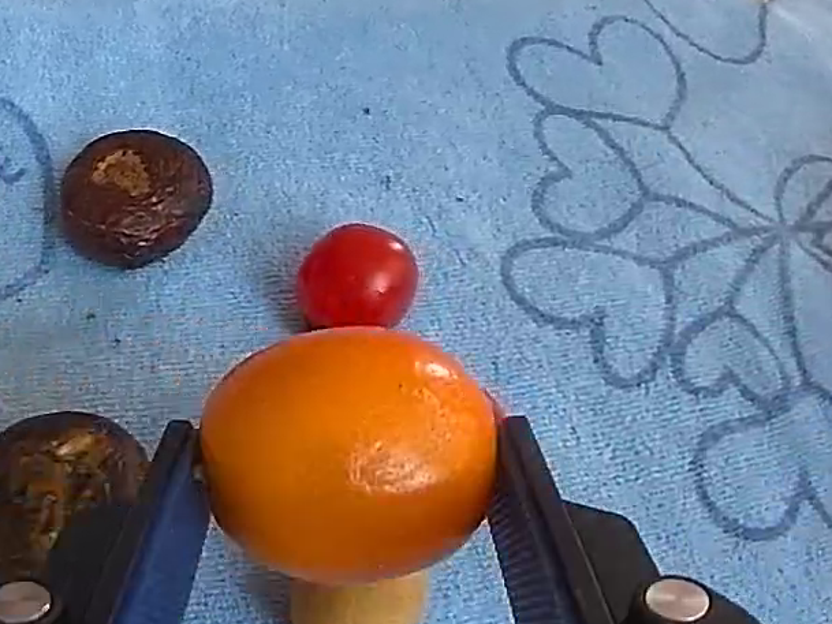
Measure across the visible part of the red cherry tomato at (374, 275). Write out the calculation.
Real size ≈ 2.8 cm
Edge pixels: (295, 277), (418, 274)
Apparent size = √((418 - 295)² + (277 - 274)²) = 123 px
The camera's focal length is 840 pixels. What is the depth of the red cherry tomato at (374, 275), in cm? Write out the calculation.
Depth = focal length × real size / apparent size = 840 × 2.8 / 123 = 19.1 cm
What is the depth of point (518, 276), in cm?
22.2
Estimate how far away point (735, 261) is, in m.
0.234
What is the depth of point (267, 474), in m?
0.103
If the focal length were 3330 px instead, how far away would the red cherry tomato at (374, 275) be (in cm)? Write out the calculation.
Depth = focal length × real size / apparent size = 3330 × 2.8 / 123 = 75.8 cm
